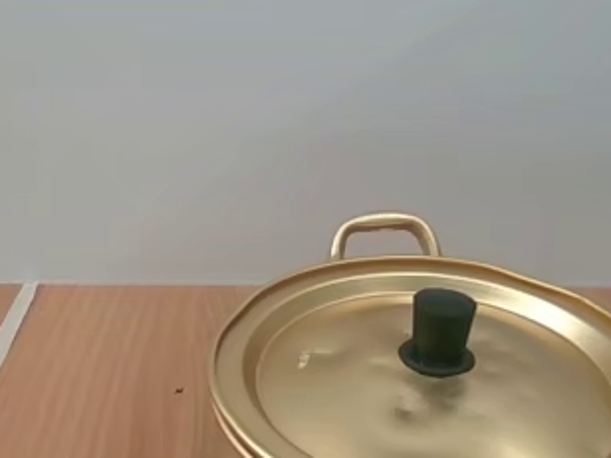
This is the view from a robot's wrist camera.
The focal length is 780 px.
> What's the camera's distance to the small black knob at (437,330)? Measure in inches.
10.6 inches
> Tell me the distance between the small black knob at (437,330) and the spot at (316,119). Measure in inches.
8.3 inches
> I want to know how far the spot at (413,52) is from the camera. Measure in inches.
17.3 inches
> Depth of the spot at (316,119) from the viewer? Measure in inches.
17.8 inches
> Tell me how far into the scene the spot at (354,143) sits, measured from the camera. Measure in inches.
18.1 inches
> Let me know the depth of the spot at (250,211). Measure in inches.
18.7 inches
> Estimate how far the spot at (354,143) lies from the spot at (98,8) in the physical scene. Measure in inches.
6.3 inches
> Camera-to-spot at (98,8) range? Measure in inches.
16.7 inches
